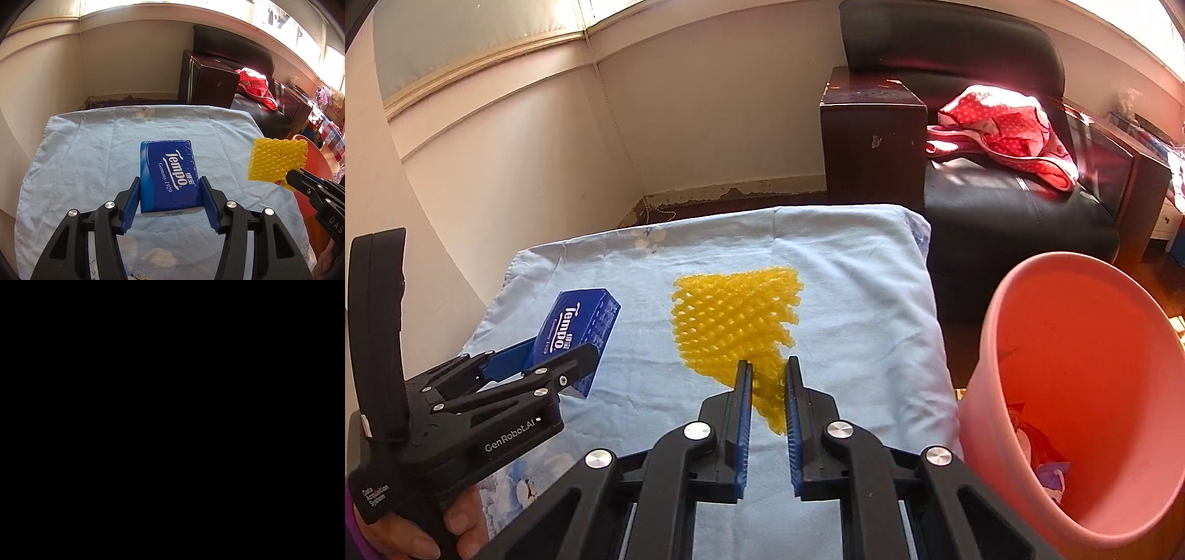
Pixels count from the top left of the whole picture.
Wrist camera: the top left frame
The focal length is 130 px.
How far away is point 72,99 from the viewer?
2.865 ft

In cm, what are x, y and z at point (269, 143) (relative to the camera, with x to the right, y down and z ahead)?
(10.8, -0.3, 11.7)

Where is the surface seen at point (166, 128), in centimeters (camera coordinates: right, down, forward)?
(-1.0, -3.5, 25.7)

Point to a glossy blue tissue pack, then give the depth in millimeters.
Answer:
(169, 176), 112 millimeters

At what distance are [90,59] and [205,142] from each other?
4.256ft

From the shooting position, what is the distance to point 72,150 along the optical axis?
199mm

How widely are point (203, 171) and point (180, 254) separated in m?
0.13

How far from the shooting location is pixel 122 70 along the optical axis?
102.5 cm

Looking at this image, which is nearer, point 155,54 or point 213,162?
point 213,162

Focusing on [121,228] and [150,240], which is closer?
[121,228]

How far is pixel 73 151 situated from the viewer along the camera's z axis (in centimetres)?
19.8

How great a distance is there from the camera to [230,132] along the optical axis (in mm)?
268

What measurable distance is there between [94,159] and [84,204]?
0.08 metres

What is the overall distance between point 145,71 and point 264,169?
1.24 meters

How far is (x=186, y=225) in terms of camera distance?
142mm

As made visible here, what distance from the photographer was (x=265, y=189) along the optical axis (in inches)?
6.97

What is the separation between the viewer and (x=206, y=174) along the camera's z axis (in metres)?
0.20
